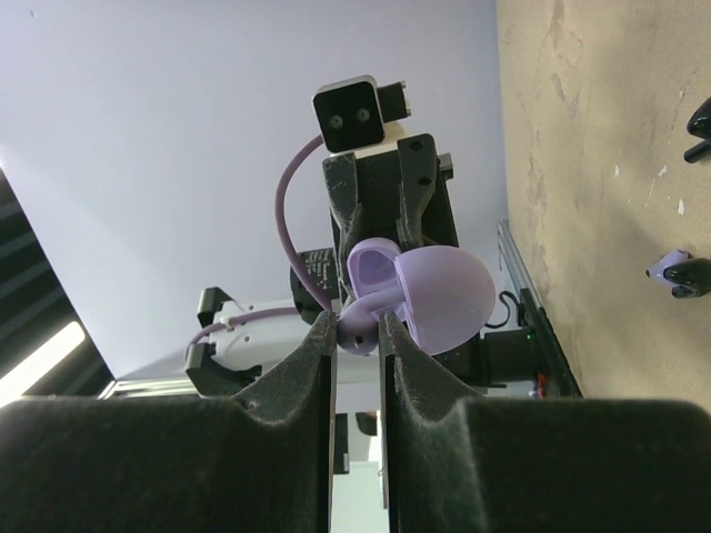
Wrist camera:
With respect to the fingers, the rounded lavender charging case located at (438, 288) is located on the right.
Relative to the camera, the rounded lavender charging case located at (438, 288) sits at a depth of 145 millimeters.
